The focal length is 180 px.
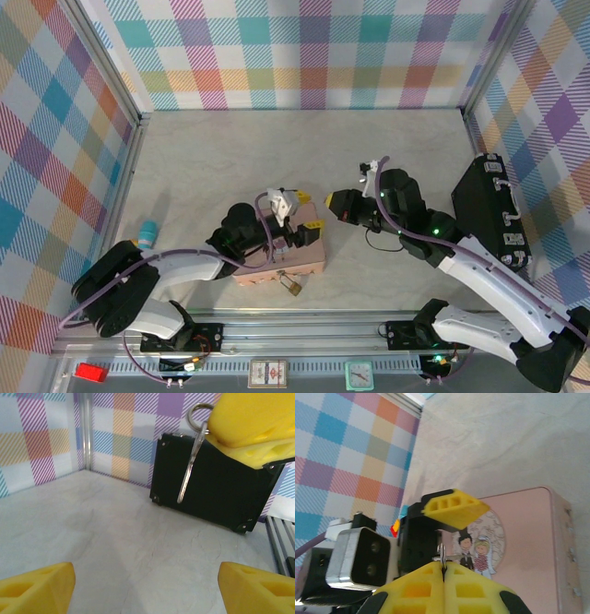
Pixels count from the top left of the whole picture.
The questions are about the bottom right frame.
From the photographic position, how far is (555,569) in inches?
8.30

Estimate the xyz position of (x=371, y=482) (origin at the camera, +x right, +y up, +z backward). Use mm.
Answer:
(-278, 88, -733)

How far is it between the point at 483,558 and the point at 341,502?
0.58m

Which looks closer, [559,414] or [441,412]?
[559,414]

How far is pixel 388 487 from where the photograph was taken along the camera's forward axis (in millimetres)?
778

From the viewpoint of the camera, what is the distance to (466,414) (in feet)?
1.77

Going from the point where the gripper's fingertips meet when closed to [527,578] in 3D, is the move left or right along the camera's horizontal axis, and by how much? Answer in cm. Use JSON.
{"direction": "right", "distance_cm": 11.1}

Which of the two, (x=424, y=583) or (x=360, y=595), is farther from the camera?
(x=360, y=595)

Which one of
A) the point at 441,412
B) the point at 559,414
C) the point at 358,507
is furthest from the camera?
the point at 358,507

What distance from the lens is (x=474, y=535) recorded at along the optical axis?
31.1 cm

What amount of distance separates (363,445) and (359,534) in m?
0.68

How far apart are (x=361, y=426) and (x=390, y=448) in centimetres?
13.4

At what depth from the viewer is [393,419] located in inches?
30.95

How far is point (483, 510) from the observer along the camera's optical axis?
0.17 metres

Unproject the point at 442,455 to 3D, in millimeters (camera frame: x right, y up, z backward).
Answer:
(8, 157, -588)

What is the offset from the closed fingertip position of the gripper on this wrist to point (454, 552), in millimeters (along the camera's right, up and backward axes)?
(25, -56, -246)

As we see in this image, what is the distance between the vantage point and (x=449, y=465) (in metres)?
0.55

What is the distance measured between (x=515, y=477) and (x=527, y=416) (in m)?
0.14

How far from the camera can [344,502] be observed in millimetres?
670

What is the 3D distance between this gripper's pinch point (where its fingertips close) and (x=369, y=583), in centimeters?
7.3

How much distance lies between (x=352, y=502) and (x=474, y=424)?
0.52 m

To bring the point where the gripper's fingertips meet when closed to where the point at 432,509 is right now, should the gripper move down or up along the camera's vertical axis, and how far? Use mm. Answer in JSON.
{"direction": "up", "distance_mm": 30}

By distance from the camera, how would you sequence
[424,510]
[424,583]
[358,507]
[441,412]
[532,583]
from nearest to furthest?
1. [424,583]
2. [424,510]
3. [532,583]
4. [441,412]
5. [358,507]

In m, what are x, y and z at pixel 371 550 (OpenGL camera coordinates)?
(-0.054, -0.036, -0.141)

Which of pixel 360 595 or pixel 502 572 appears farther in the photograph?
pixel 502 572

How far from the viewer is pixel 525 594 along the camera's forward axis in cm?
22.9

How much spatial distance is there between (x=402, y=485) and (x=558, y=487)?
2.092 ft
